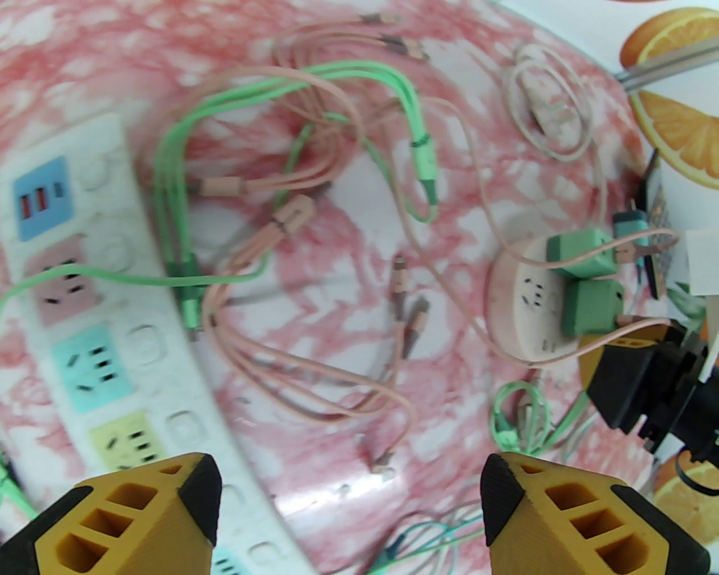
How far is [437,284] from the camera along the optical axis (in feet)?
0.797

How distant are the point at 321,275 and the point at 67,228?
0.139 meters

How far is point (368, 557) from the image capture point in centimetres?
21.6

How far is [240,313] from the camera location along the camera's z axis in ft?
0.635

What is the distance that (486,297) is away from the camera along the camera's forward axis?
261 millimetres

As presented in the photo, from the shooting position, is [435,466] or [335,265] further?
[435,466]

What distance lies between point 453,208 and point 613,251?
12.3cm

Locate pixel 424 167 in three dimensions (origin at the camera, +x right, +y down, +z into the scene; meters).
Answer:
(0.039, -0.062, 0.184)

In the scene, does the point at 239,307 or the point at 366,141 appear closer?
the point at 239,307

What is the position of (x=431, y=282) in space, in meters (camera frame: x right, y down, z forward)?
(0.054, -0.004, 0.242)

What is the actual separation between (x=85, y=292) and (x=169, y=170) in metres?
0.074

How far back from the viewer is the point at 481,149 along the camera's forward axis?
267 mm

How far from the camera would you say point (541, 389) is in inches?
11.01

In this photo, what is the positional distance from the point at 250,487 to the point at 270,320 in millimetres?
89

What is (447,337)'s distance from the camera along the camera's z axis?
9.64 inches

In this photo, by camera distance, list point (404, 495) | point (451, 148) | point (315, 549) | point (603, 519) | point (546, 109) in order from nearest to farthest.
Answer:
point (603, 519) → point (315, 549) → point (404, 495) → point (451, 148) → point (546, 109)

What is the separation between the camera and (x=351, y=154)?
219 mm
